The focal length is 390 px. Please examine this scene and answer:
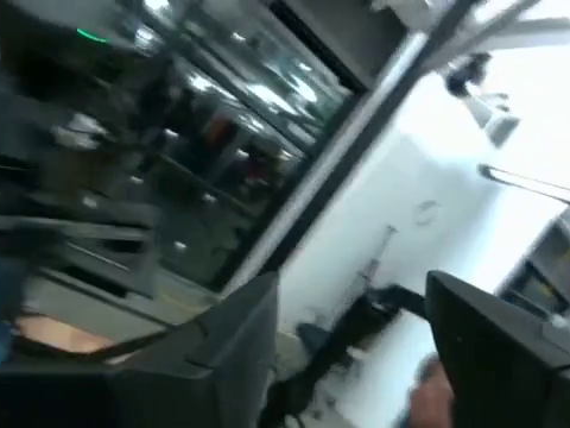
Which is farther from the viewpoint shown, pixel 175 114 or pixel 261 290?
pixel 175 114

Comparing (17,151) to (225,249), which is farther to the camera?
(225,249)

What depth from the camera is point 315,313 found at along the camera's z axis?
377.5 cm

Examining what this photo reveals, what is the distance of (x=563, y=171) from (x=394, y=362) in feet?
7.541

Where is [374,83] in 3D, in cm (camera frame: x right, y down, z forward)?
(83.3, -120.3, 352.1)

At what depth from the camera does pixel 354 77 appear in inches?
138.64

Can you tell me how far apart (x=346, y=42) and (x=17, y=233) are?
359.9 cm

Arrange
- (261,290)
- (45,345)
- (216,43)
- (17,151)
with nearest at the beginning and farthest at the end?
1. (261,290)
2. (17,151)
3. (45,345)
4. (216,43)

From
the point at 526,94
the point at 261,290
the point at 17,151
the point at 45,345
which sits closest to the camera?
the point at 261,290

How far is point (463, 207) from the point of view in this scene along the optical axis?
12.843ft

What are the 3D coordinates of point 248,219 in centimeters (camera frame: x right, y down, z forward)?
(-35.8, 5.5, 392.0)

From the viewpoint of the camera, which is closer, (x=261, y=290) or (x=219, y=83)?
(x=261, y=290)

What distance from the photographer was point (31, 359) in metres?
0.665

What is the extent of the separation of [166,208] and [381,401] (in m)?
2.627

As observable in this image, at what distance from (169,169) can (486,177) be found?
319.0 centimetres

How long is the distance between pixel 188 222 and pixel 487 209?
2949 mm

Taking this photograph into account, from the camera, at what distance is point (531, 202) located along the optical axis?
349.4 cm

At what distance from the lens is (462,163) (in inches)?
150.33

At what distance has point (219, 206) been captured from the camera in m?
3.844

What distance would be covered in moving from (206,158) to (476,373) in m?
3.790

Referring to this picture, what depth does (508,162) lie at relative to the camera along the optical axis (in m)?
3.658

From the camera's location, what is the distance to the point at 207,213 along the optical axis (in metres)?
3.827

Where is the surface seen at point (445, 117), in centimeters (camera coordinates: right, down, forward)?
(159.3, -95.7, 370.8)
